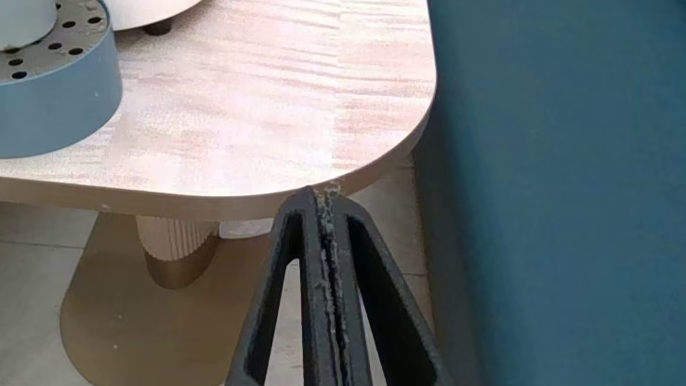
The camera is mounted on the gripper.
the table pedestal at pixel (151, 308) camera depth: 1.103 m
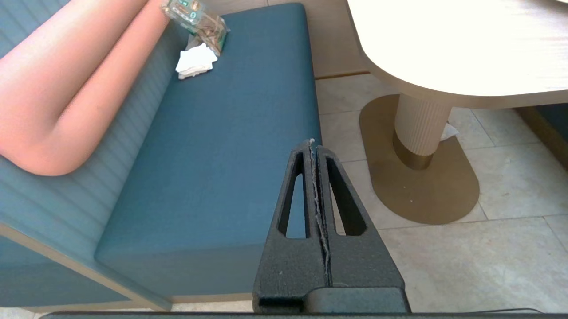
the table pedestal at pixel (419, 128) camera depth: 1.048 m
